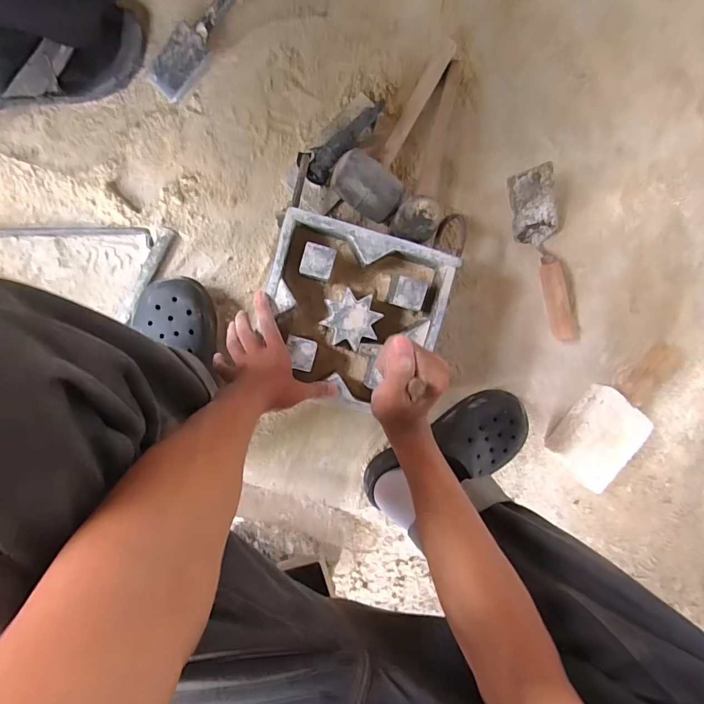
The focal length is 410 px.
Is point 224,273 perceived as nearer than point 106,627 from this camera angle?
No

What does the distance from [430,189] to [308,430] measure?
429 mm

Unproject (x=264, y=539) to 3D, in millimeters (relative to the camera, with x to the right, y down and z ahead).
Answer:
(-113, 242, 532)

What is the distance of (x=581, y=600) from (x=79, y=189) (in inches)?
32.20

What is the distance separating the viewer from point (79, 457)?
194 mm

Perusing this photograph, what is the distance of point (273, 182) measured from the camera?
624 mm

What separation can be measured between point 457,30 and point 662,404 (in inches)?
27.41

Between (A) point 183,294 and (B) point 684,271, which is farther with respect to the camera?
(B) point 684,271

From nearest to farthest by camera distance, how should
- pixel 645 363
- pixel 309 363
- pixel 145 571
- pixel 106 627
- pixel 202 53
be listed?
pixel 106 627 < pixel 145 571 < pixel 309 363 < pixel 202 53 < pixel 645 363

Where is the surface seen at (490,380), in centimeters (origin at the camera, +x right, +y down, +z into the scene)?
(22.9, 4.6, 68.0)

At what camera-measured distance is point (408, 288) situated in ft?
1.727

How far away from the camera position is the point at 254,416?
0.359 m

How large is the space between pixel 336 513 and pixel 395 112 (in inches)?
24.84

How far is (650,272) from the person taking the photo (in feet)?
2.273

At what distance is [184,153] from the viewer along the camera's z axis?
607mm

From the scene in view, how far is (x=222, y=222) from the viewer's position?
61.9 cm

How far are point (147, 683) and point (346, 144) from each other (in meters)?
0.590

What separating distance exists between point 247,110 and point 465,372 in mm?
526

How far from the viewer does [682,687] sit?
1.162ft

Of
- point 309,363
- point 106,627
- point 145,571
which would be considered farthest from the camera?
point 309,363

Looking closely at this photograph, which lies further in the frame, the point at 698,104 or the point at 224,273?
the point at 698,104

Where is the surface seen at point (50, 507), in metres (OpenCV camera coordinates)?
(-0.130, 0.067, 0.178)

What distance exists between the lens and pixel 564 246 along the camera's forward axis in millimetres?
670
